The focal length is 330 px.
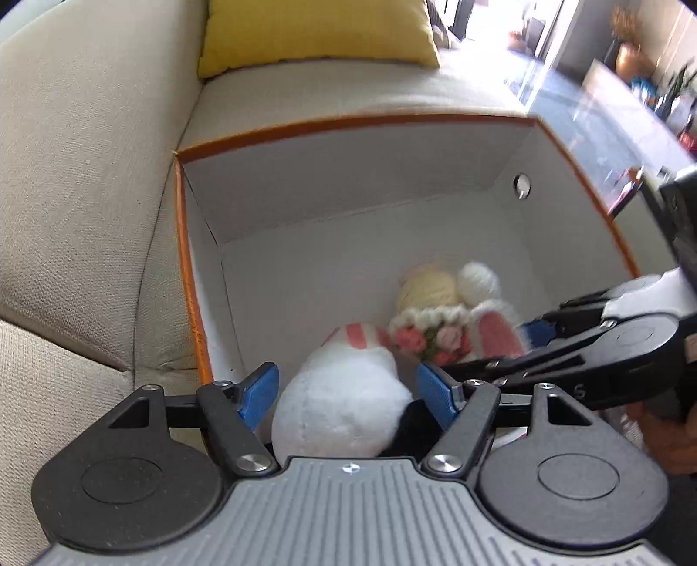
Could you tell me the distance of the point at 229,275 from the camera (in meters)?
0.255

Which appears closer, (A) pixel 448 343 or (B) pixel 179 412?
(B) pixel 179 412

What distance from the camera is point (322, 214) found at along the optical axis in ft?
0.919

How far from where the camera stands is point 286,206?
255mm

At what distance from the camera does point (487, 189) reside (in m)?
0.318

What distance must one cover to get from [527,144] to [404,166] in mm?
122

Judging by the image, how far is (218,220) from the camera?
238 mm

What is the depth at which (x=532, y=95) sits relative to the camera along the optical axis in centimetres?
143.9

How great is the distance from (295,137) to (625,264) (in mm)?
254

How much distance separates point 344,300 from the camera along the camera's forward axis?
0.840ft

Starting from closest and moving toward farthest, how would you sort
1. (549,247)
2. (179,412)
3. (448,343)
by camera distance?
1. (179,412)
2. (448,343)
3. (549,247)

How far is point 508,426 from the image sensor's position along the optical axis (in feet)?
0.282

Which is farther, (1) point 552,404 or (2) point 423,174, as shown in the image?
(2) point 423,174

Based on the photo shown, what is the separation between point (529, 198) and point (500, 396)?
250mm

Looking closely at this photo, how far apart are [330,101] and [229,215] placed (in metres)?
0.266

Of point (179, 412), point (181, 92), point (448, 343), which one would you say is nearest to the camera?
point (179, 412)

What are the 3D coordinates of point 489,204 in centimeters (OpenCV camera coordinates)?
(14.7, -9.2, 31.6)

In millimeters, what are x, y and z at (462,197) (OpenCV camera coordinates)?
(116, -98, 315)

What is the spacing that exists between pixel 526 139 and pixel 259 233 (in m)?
0.258

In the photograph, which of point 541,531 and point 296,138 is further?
point 296,138

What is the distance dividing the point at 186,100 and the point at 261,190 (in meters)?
0.354

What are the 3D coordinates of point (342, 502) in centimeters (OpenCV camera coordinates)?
(-0.2, 3.8, 4.9)

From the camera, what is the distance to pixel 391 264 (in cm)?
27.4
